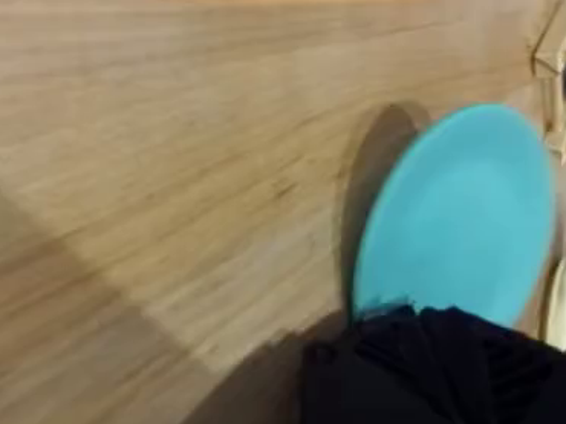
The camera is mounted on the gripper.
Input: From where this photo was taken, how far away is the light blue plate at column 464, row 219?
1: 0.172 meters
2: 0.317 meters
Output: 1
